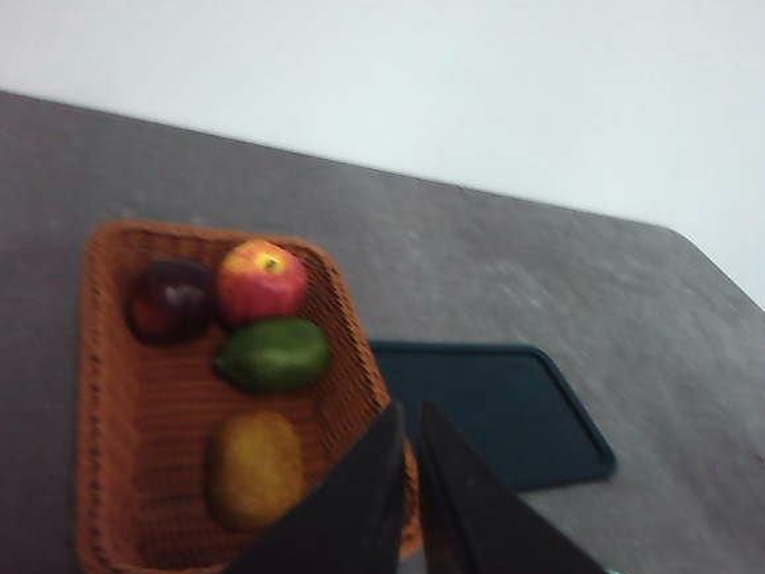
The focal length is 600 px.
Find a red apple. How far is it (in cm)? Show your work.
Pixel: (259, 281)
Opposite edges: (216, 288), (307, 271)
Size in pixels = √((307 - 216)² + (288 - 271)²) = 93 px
True size ≈ 7.1 cm
Depth = focal length · true size / size in pixels = 600 · 7.1 / 93 = 45.8 cm
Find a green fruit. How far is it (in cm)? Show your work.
Pixel: (272, 355)
Opposite edges: (215, 361), (331, 350)
Size in pixels = √((331 - 215)² + (361 - 350)²) = 117 px
True size ≈ 8.3 cm
Depth = focal length · true size / size in pixels = 600 · 8.3 / 117 = 42.6 cm
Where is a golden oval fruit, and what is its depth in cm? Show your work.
Pixel: (254, 470)
Opposite edges: (209, 470), (304, 470)
Size in pixels = 304 - 209 = 95 px
True size ≈ 5.6 cm
Depth = focal length · true size / size in pixels = 600 · 5.6 / 95 = 35.4 cm
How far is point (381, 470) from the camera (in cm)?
9.3
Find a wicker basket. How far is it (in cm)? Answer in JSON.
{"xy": [112, 394], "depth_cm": 36.1}
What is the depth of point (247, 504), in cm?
34.5
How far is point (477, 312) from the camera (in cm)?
68.6
